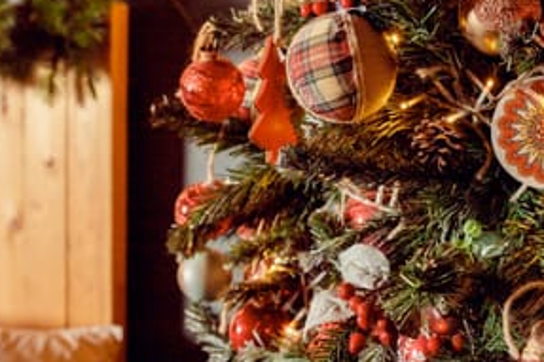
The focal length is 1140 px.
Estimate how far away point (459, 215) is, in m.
0.87
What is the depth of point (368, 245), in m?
0.88
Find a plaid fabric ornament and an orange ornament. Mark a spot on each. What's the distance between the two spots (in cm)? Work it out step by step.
Plaid fabric ornament: pixel (340, 69), depth ≈ 83.2 cm
Orange ornament: pixel (272, 105), depth ≈ 93.9 cm
Offset in the image plane ≈ 6.0 cm
Depth offset = 93.9 - 83.2 = 10.7 cm
Total distance = sqrt(offset in the image plane^2 + depth offset^2) = sqrt(6.0^2 + 10.7^2) = 12.3 cm
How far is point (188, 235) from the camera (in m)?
0.91
